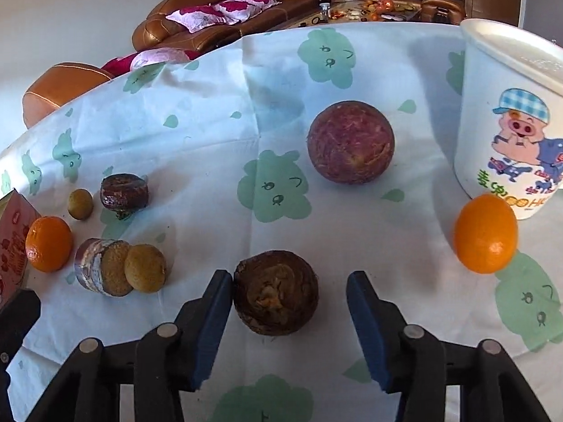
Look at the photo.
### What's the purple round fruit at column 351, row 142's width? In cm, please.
It's about 5.0cm across.

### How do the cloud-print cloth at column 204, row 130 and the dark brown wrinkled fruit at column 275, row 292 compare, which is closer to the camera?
I'd say the dark brown wrinkled fruit.

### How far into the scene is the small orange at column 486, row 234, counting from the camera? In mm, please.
The small orange at column 486, row 234 sits about 104mm away.

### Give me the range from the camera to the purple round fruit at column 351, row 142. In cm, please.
Roughly 13.8cm from the viewpoint.

